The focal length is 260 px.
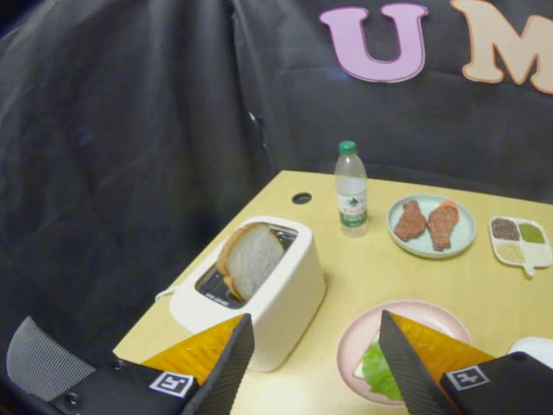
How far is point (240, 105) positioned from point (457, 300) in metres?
0.891

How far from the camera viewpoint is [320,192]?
745 mm

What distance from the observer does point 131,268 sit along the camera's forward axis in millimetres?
646

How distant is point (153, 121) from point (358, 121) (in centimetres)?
60.7

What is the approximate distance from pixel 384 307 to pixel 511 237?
36.3 centimetres

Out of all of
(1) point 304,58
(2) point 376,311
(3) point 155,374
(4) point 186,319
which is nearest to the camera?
(3) point 155,374

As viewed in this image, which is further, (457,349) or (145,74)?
(145,74)

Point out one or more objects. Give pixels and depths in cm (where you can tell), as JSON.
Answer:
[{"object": "water bottle", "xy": [351, 191]}, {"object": "pale blue plate", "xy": [462, 235], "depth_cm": 45.3}, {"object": "yellow table", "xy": [494, 301], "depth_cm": 30.5}, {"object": "white toaster", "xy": [261, 293], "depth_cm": 26.8}, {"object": "white tray", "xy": [541, 351]}, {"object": "pink plate", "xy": [360, 333], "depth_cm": 33.5}]

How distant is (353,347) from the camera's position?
0.319 metres

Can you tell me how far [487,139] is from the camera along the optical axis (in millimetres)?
544

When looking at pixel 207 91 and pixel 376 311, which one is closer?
pixel 376 311

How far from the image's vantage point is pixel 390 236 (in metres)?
0.525

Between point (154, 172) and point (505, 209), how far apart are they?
0.964 m

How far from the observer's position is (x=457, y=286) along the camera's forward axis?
1.199 ft

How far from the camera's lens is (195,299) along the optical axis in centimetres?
26.6

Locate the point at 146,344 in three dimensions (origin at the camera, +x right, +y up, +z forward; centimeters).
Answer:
(-27.5, -30.1, 39.7)

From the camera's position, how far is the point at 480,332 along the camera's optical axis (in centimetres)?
27.0

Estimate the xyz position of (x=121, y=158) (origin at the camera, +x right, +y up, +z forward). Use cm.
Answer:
(-40.6, 14.6, 56.9)
